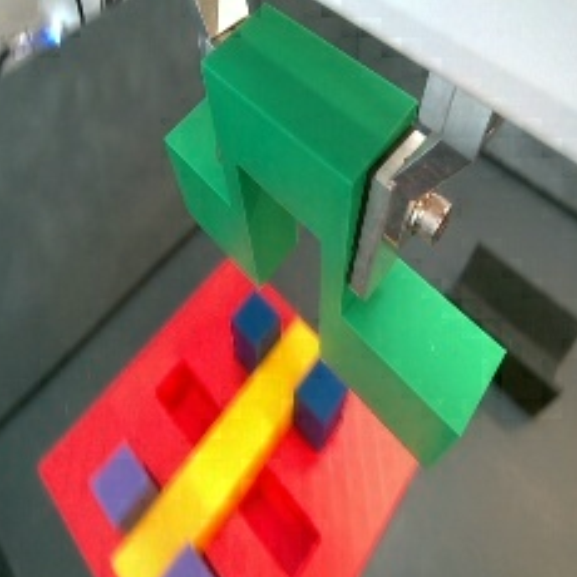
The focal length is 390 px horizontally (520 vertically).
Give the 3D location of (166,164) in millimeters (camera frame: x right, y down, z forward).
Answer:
(-146, -112, 464)

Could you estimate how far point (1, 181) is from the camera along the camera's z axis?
372mm

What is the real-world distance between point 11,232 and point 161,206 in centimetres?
15.5

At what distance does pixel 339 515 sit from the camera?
310mm

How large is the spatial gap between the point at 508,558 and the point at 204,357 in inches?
11.76

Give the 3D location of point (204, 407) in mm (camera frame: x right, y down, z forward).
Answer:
(-83, 88, 385)

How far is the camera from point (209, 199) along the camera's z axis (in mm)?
205

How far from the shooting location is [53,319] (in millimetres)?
406

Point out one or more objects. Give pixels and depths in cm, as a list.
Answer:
- yellow bar (222, 460): 29.8 cm

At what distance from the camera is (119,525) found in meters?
0.258

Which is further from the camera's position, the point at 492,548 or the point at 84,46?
the point at 84,46

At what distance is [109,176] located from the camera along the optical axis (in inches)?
16.87

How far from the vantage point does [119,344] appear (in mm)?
427

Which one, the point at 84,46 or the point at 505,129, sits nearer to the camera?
the point at 84,46

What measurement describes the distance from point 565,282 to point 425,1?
50.7 cm

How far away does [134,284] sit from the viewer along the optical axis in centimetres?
45.2

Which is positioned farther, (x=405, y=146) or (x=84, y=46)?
(x=84, y=46)

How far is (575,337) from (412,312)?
35.1 centimetres
